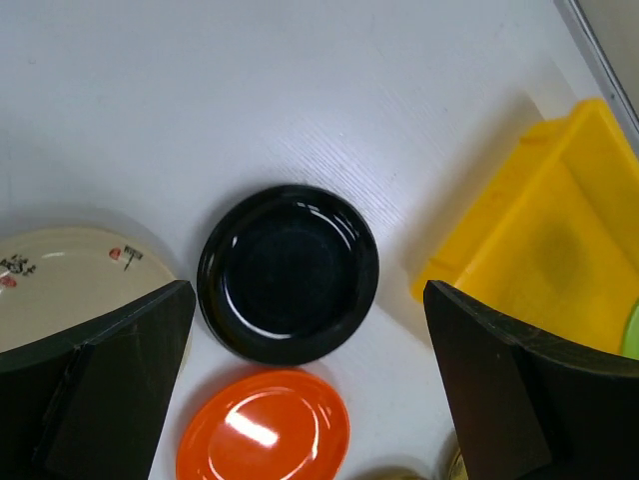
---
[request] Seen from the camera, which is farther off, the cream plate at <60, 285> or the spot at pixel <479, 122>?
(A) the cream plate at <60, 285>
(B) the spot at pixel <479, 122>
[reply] (B)
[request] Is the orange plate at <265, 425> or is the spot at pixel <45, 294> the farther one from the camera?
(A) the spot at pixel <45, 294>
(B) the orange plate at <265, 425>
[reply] (B)
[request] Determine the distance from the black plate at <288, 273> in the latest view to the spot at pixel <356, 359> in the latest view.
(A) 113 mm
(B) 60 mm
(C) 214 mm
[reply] (A)
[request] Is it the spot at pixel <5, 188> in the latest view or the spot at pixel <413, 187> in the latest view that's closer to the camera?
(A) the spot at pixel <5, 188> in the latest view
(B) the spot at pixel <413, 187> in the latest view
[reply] (A)
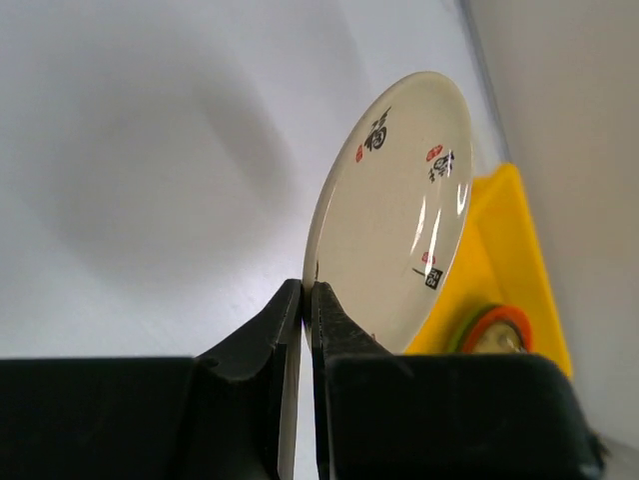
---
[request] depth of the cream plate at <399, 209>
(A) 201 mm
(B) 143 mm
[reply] (A)
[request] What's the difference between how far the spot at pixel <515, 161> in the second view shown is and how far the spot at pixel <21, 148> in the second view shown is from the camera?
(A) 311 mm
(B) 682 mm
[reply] (A)
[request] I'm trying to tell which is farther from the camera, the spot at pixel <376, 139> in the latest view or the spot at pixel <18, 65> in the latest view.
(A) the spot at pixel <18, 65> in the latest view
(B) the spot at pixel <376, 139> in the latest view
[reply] (A)
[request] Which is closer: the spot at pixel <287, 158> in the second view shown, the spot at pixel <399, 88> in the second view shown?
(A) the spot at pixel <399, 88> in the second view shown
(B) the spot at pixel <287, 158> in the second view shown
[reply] (A)
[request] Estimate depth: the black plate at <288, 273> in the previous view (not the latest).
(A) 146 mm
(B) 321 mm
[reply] (B)
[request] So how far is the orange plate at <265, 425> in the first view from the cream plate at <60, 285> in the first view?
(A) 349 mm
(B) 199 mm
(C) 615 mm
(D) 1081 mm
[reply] (B)
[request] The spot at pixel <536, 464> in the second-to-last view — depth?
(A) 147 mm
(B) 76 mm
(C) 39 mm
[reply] (B)
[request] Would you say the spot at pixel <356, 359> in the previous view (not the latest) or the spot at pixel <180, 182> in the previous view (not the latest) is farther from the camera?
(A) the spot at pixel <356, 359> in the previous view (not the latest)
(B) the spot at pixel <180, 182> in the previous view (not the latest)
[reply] (A)
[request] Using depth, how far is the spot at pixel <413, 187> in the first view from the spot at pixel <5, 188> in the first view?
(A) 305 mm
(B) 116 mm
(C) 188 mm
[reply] (A)
